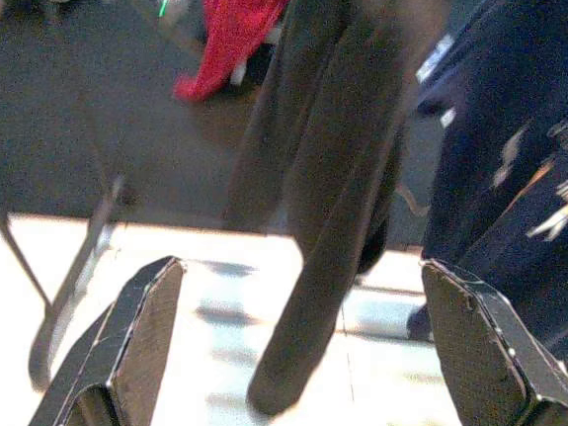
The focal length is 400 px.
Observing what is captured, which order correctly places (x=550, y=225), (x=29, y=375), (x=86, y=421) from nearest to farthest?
(x=86, y=421)
(x=550, y=225)
(x=29, y=375)

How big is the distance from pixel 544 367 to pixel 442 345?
30 millimetres

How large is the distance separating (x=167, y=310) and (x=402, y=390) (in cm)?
92.4

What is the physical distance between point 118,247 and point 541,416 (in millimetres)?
1055

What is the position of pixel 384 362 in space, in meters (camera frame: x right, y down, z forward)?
(0.233, 0.345, 0.936)

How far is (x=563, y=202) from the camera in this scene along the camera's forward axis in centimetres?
41.7

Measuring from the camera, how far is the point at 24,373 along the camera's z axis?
834mm

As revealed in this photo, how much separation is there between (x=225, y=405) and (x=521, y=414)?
869 mm

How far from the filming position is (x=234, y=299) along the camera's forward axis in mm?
1010

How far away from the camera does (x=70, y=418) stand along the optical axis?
0.063 metres

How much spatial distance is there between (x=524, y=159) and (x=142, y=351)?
0.489 metres

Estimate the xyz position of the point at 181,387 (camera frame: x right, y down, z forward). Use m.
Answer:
(-0.217, 0.371, 0.852)

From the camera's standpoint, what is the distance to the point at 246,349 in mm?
925

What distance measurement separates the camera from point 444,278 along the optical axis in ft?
0.316

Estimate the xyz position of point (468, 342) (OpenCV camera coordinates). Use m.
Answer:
(0.039, 0.027, 0.085)

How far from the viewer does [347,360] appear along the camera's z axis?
0.932 metres

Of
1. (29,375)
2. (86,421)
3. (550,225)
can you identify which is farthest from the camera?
(29,375)

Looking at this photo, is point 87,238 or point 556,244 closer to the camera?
point 556,244

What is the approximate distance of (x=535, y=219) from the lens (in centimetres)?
44.3

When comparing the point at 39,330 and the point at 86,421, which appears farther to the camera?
the point at 39,330

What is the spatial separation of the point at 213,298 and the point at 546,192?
0.768 metres

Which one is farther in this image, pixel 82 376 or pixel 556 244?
pixel 556 244

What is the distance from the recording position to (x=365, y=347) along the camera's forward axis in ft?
3.143
